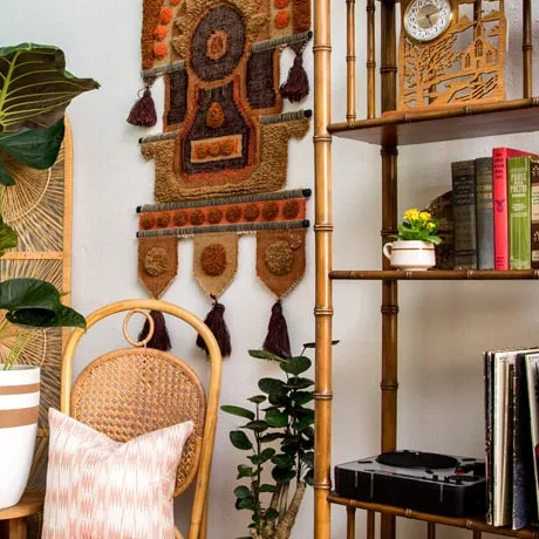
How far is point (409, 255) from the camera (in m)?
1.877
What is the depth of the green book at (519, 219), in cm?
177.3
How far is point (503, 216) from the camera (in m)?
1.789
